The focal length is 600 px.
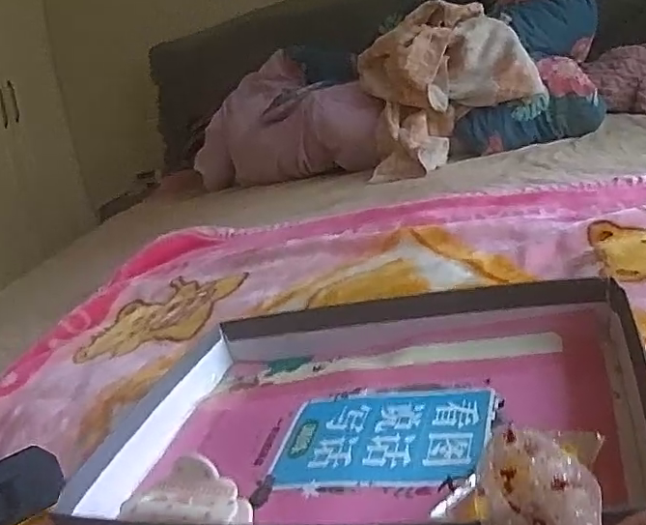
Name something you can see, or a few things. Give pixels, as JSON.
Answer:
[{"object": "shallow dark cardboard box", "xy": [626, 351]}]

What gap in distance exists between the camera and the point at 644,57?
4.829ft

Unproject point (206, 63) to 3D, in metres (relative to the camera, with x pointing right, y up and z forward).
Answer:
(-0.517, 0.829, 2.353)

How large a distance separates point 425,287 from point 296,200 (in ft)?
2.472

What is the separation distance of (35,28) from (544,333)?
3.190m

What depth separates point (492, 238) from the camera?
610 millimetres

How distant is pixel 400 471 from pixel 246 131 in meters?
1.472

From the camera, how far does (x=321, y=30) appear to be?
7.024 feet

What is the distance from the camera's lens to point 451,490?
0.847 feet

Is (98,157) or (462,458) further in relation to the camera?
(98,157)

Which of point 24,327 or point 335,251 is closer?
point 335,251

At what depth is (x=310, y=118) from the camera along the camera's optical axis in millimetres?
1413

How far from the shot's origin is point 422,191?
0.998m

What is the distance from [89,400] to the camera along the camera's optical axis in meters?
0.505

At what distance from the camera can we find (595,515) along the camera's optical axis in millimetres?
157

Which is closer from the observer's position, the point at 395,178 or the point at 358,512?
the point at 358,512

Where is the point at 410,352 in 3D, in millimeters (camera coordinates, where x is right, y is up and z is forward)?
(61, -62, 407)

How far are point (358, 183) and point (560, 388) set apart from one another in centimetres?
95.6
